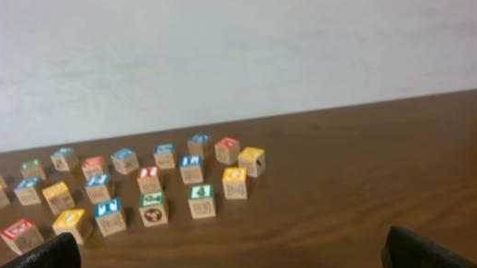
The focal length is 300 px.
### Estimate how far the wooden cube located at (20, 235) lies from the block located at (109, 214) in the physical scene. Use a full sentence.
The Euclidean distance from the block located at (109, 214) to the wooden cube located at (20, 235) measures 10.3 cm.

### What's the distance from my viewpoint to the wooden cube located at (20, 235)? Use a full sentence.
Along the camera's viewing axis, the wooden cube located at (20, 235) is 34.8 cm out.

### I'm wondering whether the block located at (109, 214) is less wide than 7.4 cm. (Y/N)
Y.

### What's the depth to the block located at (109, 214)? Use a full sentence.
The camera sees the block located at (109, 214) at a depth of 36.1 cm.

